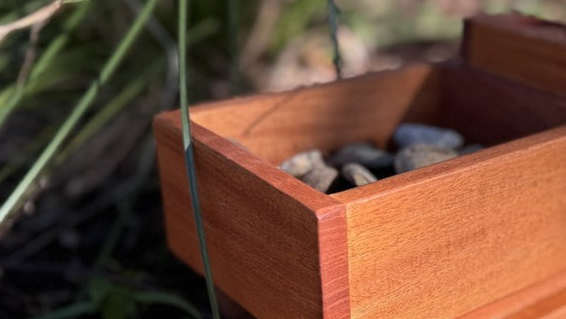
In this image, the depth of the dark gray stone seen at <427, 136> is roughly 58.6 centimetres.
The depth of the surface at <76, 180> is 73.0 centimetres.
The wooden toy truck is at a depth of 50.6 centimetres.
